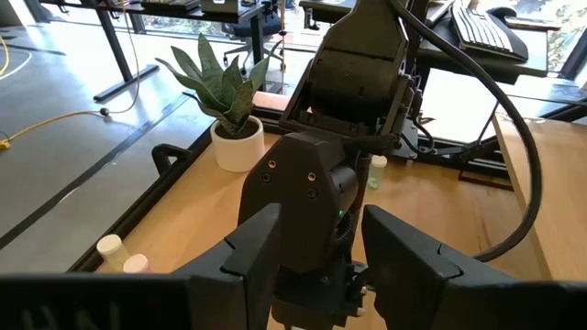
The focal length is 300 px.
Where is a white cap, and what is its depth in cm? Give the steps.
Location: (135, 266)
Endpoints: (124, 263), (148, 263)
Span in the image = 148 - 124 = 24 px
Real span: about 2.8 cm
Distance from the camera = focal length * real span / span in the image = 300 * 2.8 / 24 = 35.0 cm
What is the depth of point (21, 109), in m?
2.545
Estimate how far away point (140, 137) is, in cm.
226.0
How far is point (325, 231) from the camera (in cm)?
16.1
